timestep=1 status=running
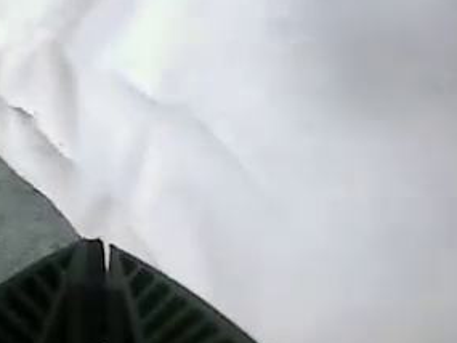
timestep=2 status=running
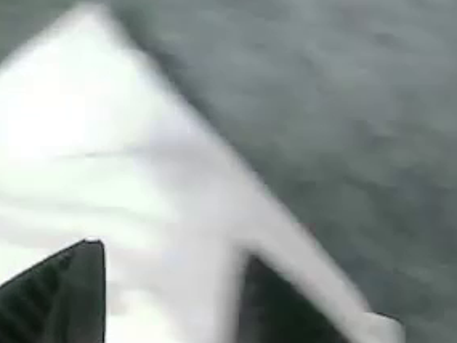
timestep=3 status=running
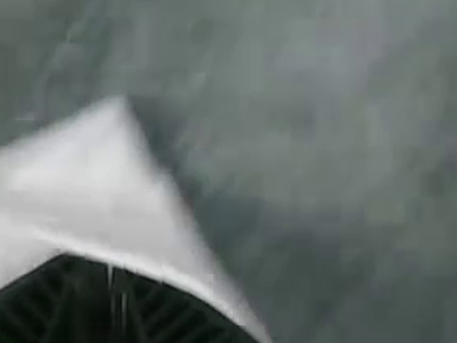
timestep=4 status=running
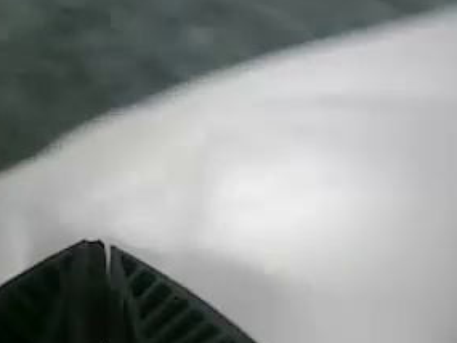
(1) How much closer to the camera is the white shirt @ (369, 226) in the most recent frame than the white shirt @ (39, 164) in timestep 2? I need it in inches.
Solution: 2.9 in
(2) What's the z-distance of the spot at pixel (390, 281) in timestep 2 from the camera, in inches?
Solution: 9.5 in
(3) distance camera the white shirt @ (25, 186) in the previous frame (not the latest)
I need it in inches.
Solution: 5.5 in
